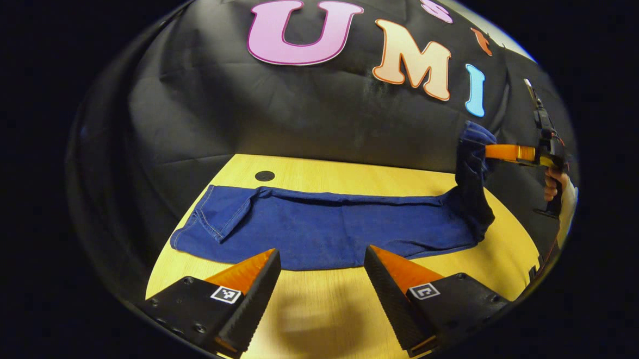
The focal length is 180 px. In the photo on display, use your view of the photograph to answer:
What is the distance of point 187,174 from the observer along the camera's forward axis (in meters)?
0.473

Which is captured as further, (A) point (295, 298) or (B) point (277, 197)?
(B) point (277, 197)

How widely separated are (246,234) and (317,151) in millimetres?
373

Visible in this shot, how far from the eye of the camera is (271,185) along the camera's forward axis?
1.367 feet

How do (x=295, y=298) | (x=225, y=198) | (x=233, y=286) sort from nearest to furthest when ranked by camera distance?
(x=233, y=286)
(x=295, y=298)
(x=225, y=198)

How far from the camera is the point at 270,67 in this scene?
36.7 cm

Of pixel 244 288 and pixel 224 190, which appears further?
pixel 224 190

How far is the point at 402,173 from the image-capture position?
1.842 ft

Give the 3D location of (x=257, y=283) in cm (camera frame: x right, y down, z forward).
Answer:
(-3.7, 7.1, 8.3)

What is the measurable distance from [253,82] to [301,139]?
24.9 cm

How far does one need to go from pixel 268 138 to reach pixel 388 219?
0.427 m

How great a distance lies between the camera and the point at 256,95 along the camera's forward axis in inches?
16.45

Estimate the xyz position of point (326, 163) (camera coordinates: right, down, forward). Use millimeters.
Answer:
(21, -60, 563)

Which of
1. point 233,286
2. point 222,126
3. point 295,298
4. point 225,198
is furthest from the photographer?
point 222,126

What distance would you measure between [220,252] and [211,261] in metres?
0.025

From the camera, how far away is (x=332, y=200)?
36.0 centimetres

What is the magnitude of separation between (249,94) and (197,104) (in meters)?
0.175

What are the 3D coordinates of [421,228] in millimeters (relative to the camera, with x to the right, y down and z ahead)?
(212, 118, 306)

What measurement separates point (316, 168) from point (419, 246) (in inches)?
14.67

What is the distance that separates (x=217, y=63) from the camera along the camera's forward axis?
0.324 m

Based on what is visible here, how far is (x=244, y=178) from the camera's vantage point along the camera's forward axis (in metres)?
0.427

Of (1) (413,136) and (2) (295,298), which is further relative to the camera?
(1) (413,136)

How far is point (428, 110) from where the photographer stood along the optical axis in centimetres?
44.4
